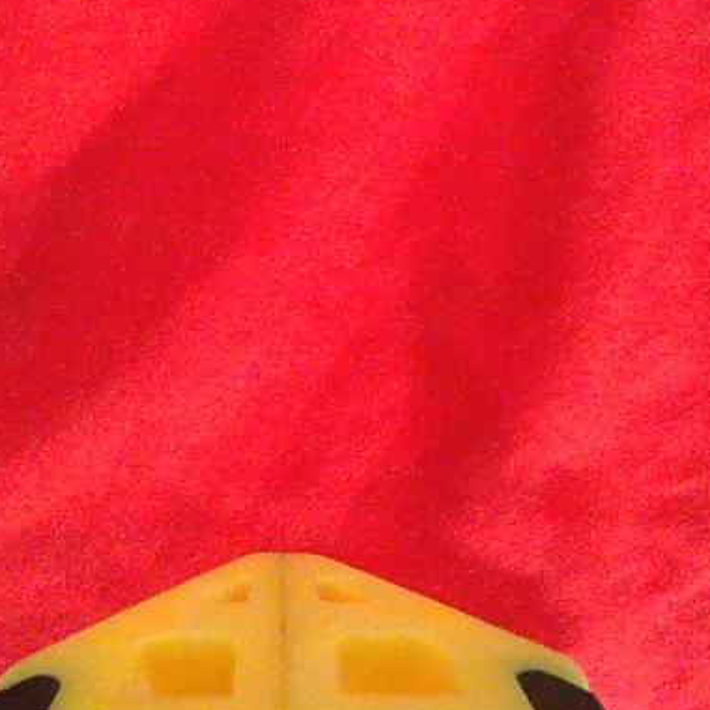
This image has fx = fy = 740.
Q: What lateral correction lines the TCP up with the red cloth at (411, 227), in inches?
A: Right: 0.9 in
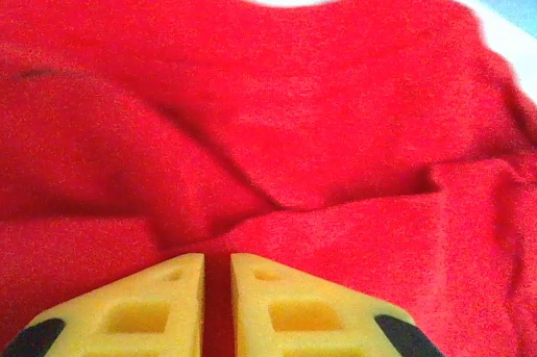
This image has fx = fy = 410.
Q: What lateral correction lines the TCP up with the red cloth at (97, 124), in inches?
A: Left: 1.0 in
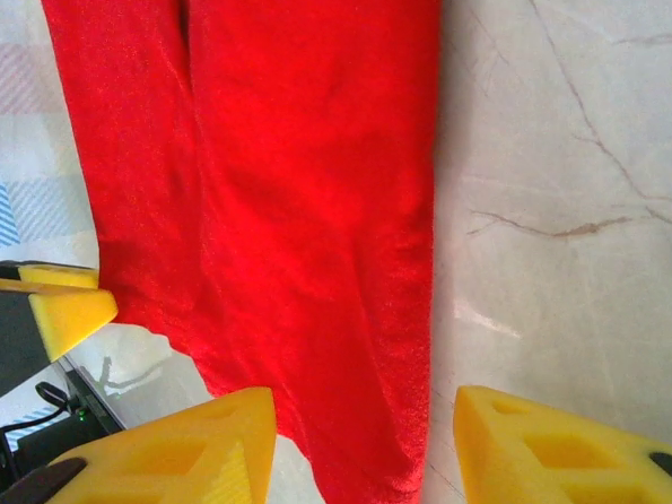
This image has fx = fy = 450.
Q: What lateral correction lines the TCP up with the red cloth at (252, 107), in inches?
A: Left: 1.2 in
